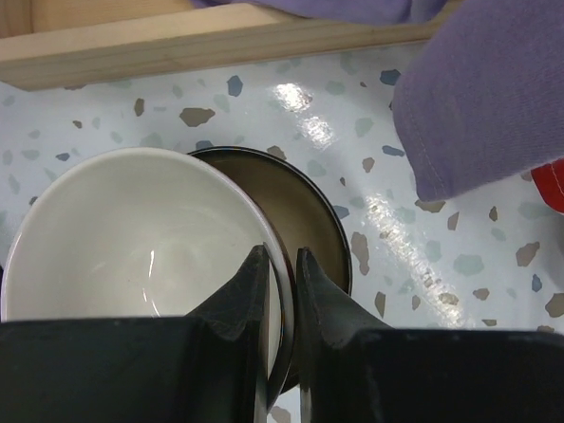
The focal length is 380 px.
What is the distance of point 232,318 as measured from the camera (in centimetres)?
8.0

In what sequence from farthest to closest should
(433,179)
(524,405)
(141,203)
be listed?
(141,203), (433,179), (524,405)

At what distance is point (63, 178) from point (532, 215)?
0.282 metres

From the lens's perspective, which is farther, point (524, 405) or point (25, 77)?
point (25, 77)

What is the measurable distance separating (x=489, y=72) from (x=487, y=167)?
2.7 centimetres

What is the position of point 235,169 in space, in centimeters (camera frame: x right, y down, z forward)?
(-2.3, -2.1, 18.9)

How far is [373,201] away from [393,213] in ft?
0.054

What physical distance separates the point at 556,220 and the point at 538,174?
0.108 metres

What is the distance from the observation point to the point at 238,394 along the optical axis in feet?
0.197

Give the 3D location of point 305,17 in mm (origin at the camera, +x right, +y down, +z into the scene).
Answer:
(14, -116, 222)

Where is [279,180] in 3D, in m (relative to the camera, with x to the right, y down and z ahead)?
(-0.001, -0.015, 0.187)

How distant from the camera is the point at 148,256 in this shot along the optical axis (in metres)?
0.184

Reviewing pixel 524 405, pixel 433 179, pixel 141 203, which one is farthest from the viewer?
pixel 141 203

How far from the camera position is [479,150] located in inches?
4.07

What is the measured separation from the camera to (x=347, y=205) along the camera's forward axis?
268 mm

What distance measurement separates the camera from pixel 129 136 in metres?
0.286

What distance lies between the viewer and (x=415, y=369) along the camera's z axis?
0.031 m

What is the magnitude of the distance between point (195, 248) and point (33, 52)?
0.175 meters

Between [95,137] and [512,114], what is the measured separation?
286mm

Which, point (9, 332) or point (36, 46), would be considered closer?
point (9, 332)

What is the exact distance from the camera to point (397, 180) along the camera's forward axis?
265mm

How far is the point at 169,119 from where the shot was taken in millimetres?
283

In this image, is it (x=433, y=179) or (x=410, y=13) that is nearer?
(x=433, y=179)
